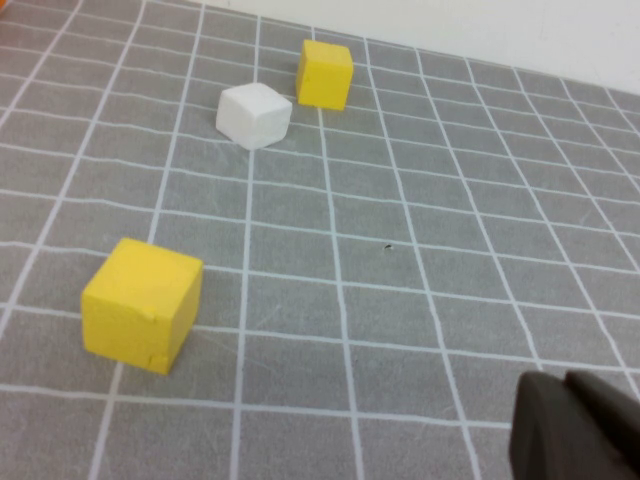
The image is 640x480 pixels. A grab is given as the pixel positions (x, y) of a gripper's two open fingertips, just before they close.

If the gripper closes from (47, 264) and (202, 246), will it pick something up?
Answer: No

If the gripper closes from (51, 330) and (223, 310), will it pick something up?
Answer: Yes

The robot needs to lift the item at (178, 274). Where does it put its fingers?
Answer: [[78, 301], [211, 342]]

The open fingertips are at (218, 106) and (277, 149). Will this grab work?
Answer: Yes

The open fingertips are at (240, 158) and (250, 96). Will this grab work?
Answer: Yes

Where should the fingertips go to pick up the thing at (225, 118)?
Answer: [[197, 131], [298, 116]]

